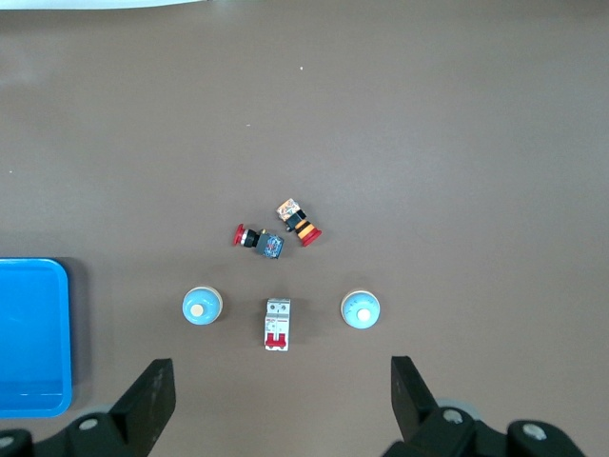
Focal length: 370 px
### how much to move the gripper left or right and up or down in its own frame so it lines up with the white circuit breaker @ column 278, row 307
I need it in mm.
The alignment correction needed for the white circuit breaker @ column 278, row 307 in the gripper frame is 30 millimeters to the left and 110 millimeters down.

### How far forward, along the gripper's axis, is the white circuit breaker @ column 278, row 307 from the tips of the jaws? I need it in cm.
The along-axis distance from the fingertips to the white circuit breaker @ column 278, row 307 works out to 40.8 centimeters.

